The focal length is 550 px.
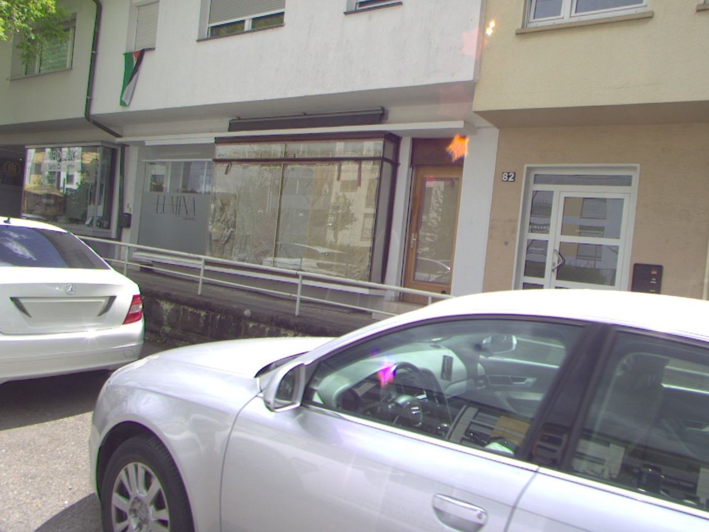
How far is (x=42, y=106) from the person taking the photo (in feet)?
48.6

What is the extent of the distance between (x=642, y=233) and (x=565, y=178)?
137 centimetres

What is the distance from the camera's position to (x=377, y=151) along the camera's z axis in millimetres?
9346

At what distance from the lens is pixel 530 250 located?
8.25 metres

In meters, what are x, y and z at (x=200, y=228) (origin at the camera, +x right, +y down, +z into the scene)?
(-3.22, -0.75, 11.92)

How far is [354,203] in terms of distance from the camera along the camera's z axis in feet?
31.1

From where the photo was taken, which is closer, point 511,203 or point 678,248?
point 678,248

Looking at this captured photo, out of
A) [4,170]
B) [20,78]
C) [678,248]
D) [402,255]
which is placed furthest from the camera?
[4,170]

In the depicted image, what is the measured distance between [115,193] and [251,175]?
524 centimetres

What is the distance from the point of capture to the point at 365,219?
9.35 meters

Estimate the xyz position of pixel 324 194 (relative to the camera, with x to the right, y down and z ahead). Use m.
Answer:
(-0.52, -1.22, 9.91)

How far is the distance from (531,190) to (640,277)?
204 centimetres

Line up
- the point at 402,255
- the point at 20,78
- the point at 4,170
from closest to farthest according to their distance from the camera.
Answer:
1. the point at 402,255
2. the point at 20,78
3. the point at 4,170

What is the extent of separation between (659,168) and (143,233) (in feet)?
35.2

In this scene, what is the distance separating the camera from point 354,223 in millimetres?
9473

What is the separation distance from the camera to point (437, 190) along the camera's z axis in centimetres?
933

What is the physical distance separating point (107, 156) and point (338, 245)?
915cm

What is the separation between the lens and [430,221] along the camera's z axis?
30.7 ft

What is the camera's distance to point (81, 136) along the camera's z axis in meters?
15.4

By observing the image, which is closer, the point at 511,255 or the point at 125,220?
the point at 511,255

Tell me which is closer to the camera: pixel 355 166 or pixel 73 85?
pixel 355 166

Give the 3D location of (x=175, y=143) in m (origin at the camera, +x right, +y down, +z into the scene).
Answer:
(-3.89, -2.59, 12.46)

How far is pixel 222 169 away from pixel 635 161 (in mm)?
7891
